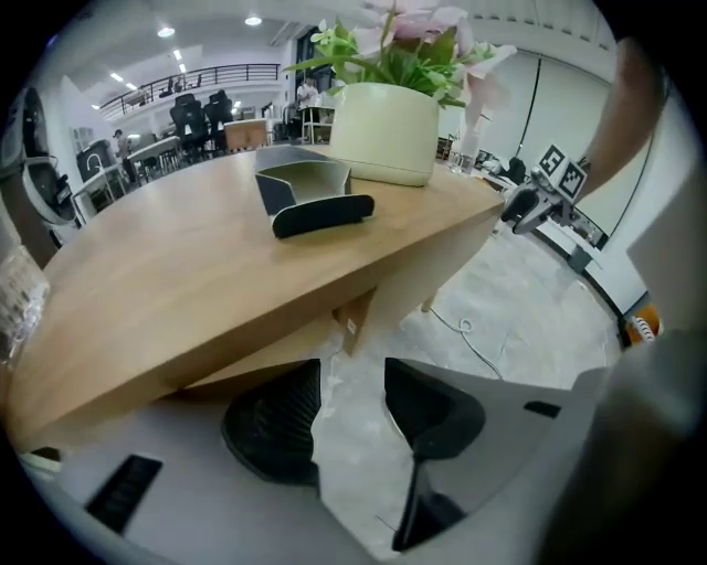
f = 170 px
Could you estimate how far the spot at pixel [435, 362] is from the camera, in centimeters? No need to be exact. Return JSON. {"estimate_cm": 48}
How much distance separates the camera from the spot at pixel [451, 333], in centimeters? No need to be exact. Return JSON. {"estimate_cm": 55}
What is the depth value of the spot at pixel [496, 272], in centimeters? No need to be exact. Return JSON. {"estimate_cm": 84}
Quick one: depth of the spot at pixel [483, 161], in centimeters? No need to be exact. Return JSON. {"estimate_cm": 195}
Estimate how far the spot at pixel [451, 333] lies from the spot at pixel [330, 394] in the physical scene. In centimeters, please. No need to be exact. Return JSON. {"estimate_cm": 47}
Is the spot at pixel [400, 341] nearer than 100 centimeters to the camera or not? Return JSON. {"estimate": true}
